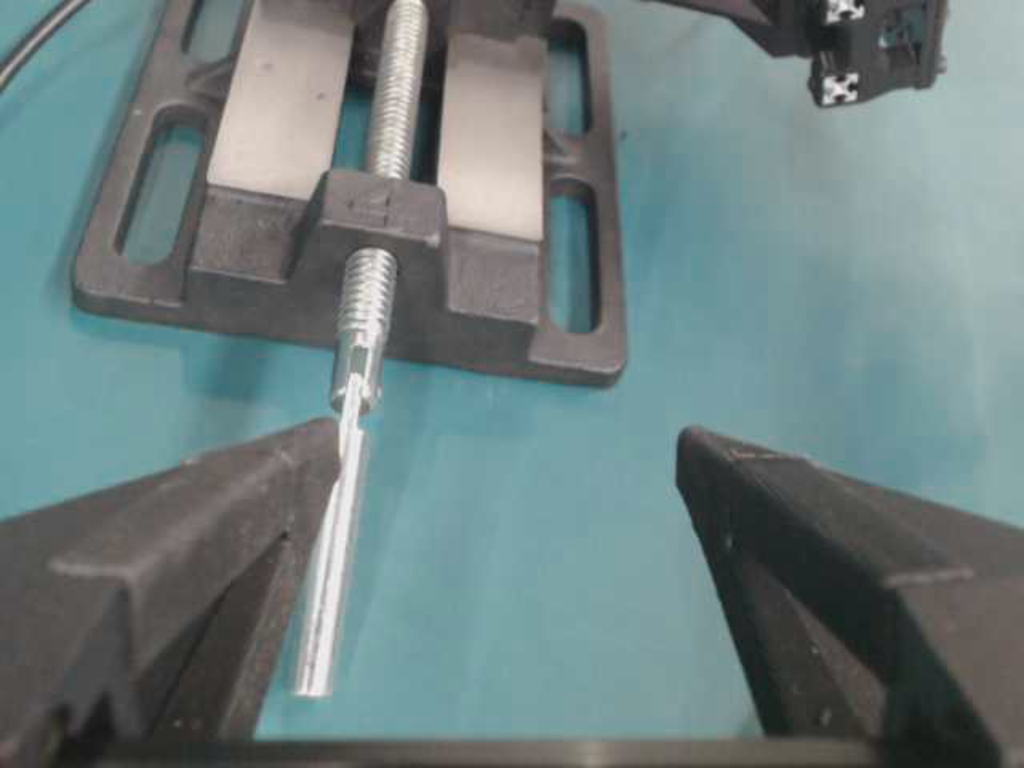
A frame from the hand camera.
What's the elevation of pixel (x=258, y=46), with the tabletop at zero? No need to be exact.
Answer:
about 0.03 metres
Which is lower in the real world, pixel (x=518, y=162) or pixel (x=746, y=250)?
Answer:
pixel (x=746, y=250)
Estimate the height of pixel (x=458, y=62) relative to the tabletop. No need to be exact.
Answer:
about 0.03 metres
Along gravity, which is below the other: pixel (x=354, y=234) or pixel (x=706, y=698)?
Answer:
pixel (x=706, y=698)
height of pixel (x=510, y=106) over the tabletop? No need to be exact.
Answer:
about 0.03 metres
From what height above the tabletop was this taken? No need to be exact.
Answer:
about 0.24 metres
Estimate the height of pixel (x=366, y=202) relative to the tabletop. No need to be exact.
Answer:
about 0.05 metres
